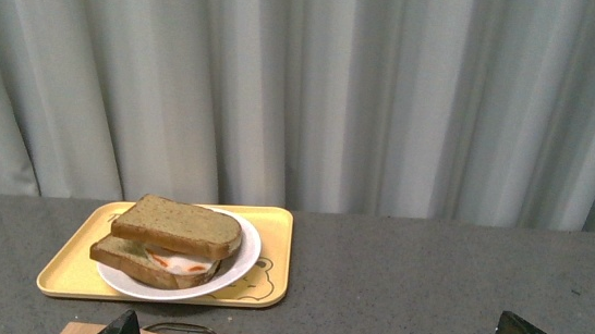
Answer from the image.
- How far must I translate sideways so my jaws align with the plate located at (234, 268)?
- 56 millimetres left.
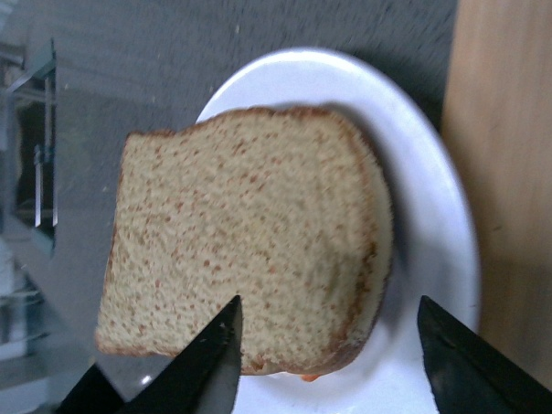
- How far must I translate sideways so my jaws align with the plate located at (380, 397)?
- 24 millimetres right.
